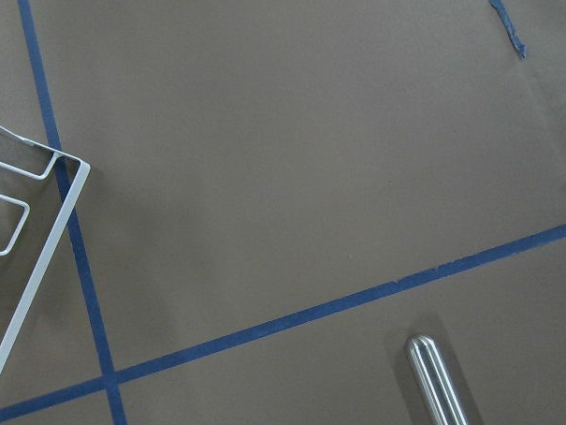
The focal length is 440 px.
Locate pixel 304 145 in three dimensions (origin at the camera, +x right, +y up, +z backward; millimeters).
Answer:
(18, 56, -363)

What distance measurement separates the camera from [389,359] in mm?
329

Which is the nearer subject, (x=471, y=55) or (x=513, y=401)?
(x=513, y=401)

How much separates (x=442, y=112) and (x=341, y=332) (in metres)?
0.199

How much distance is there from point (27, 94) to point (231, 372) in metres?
0.295

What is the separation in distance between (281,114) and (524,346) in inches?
10.42

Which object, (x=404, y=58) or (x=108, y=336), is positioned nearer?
(x=108, y=336)

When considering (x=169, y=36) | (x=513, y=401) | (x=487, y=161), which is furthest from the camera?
(x=169, y=36)

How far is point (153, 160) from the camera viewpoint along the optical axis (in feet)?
1.202

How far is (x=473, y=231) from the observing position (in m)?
0.344

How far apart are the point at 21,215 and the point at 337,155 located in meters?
0.265

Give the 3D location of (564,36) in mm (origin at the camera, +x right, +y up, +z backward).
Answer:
(242, 151, -371)

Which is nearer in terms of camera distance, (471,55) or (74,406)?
(74,406)

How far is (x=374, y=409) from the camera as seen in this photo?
0.323 metres

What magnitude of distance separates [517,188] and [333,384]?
0.213m

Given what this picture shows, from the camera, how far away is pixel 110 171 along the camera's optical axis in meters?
0.366

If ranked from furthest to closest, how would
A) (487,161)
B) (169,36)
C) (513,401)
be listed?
1. (169,36)
2. (487,161)
3. (513,401)

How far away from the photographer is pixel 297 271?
34.4 cm

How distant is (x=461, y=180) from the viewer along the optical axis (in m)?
0.352

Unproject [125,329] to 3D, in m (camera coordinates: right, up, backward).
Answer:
(-0.123, -0.092, -0.342)

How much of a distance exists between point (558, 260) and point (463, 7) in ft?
0.752

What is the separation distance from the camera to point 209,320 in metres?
0.340

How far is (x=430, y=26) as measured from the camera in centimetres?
37.8
